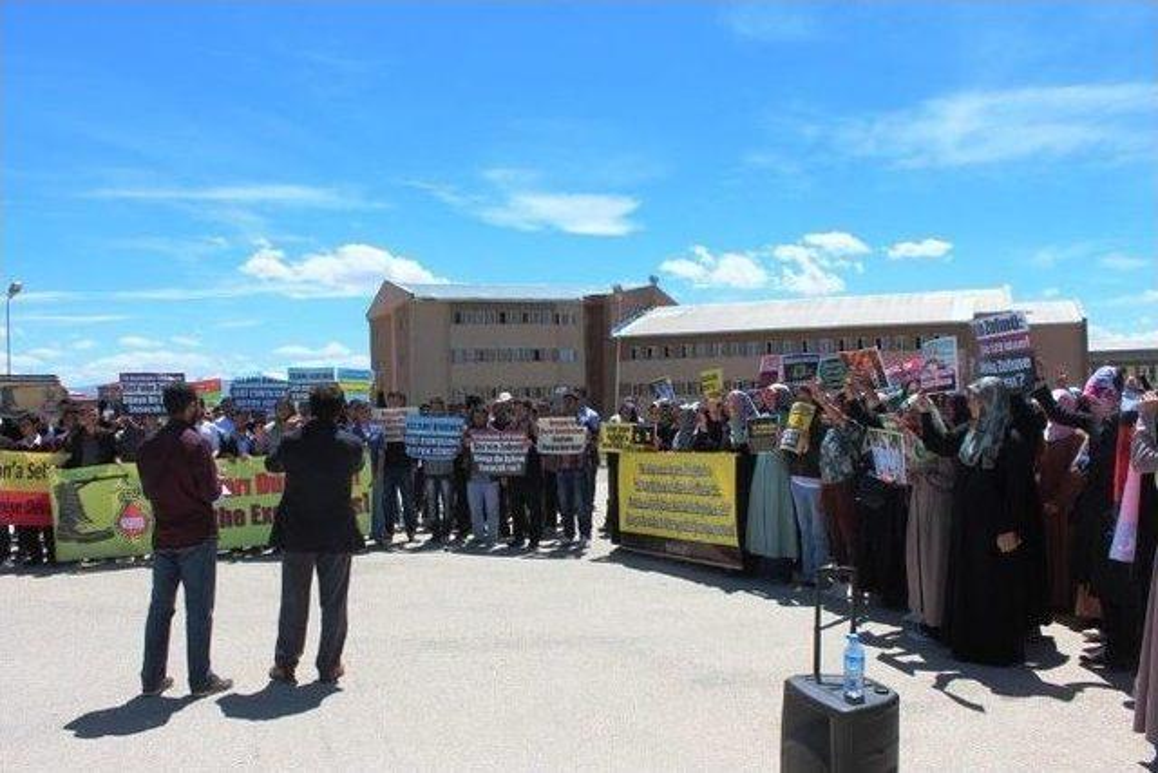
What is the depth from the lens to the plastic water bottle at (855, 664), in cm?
433.2
